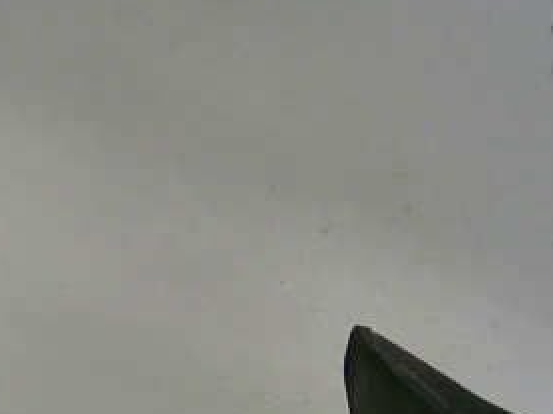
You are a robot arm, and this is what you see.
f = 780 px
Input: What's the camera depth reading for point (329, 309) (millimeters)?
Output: 425
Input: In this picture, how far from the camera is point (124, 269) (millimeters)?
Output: 434
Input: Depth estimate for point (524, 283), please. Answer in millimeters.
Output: 433
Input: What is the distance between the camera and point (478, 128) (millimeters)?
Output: 475
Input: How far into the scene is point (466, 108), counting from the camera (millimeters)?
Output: 481
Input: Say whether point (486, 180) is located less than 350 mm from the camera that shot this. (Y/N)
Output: N.
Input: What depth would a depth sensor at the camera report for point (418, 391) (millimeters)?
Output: 113
